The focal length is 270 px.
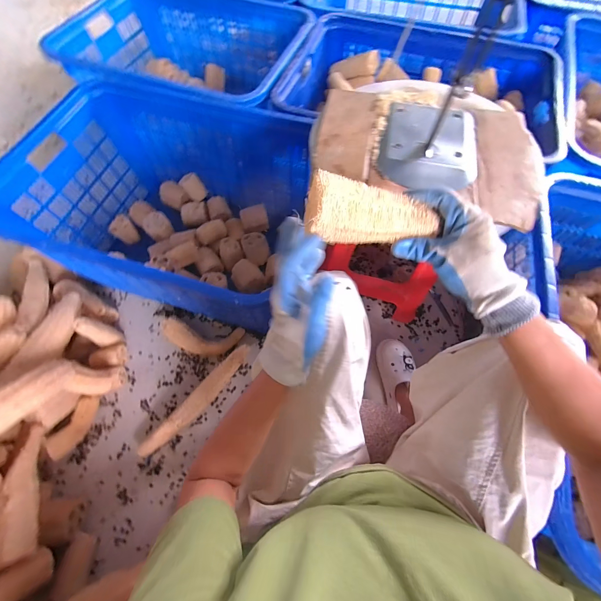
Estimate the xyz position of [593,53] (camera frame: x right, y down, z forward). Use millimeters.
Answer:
(1236, -1043, 1156)

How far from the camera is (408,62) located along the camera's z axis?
1.045 meters

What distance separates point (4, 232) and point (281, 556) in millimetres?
994

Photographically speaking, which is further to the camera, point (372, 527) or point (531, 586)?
point (372, 527)

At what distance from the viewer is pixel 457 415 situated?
41.1cm

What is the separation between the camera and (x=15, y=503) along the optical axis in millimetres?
602

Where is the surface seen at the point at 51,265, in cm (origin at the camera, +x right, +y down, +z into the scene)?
(-83.6, -11.8, 91.8)

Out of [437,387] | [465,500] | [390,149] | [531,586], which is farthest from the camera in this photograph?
[390,149]

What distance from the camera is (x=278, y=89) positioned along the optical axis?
2.709 feet

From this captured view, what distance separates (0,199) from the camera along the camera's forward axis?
0.703 m

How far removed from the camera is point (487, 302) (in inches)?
11.18

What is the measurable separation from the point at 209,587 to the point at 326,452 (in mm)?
206

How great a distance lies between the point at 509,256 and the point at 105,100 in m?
1.312

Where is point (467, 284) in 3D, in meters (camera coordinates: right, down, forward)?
(0.178, -0.017, 0.292)

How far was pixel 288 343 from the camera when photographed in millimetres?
316

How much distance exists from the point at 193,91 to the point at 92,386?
2.951 feet

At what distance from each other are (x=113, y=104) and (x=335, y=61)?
0.834 meters

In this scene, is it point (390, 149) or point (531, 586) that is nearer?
point (531, 586)

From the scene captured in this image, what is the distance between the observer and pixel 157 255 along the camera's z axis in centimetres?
93.3

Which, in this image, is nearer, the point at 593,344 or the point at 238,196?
the point at 593,344

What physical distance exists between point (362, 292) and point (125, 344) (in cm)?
79.4

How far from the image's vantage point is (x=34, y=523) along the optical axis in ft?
2.010

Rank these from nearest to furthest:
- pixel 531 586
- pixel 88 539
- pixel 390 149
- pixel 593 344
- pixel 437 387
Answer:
pixel 531 586, pixel 437 387, pixel 390 149, pixel 593 344, pixel 88 539
